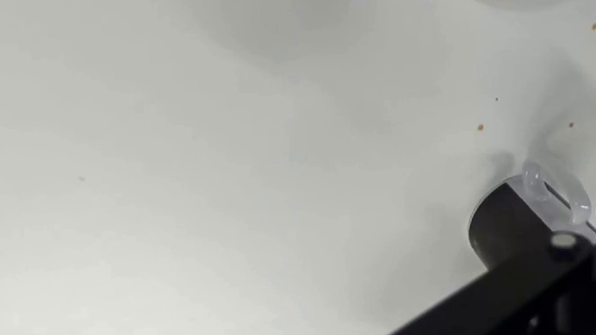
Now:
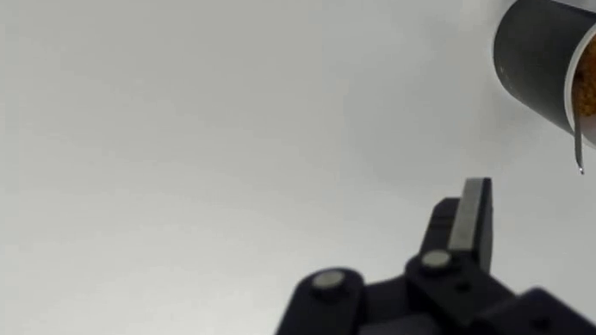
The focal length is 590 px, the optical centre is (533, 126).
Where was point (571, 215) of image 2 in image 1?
hidden
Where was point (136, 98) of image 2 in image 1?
[182, 279]
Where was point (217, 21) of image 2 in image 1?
[261, 220]
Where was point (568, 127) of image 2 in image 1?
hidden
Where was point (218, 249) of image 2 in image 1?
out of view
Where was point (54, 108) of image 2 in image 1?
[114, 292]
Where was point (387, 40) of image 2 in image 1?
[391, 222]
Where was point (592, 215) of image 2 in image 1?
hidden
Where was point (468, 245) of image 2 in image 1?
on the gripper
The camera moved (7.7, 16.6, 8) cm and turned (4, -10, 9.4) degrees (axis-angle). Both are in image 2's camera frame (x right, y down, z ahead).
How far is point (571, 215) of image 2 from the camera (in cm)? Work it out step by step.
Match in image 1: hidden, so can't triangulate
Depth by eye ≈ 48.9 cm
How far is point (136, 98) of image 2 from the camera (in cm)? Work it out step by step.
Match in image 1: (182, 279)
Lens distortion: small
Corrected for the turn = (182, 279) rotated by (-4, 10, -9.4) degrees = (333, 354)
Parallax in y = 354 - 98 = 256 px
Pixels from centre = 354 - 126 = 228 px
Depth = (focal length * move down - pixels from centre * move ahead) / parallax = (590 * 16.6 - 228 * 8) / 256 = (9794 - 1824) / 256 = 7970 / 256 = 31.1 cm
